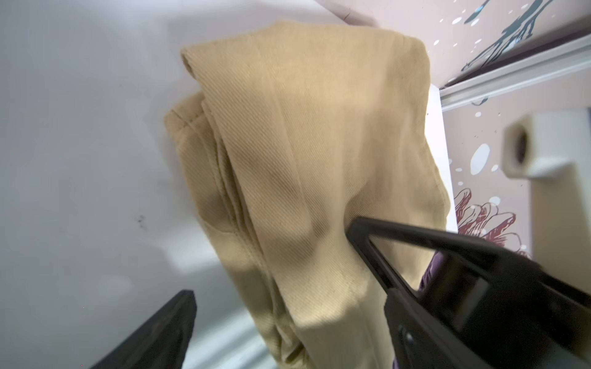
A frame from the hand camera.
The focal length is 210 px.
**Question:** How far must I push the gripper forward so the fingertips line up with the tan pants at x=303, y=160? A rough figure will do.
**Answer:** Around 4 cm to go.

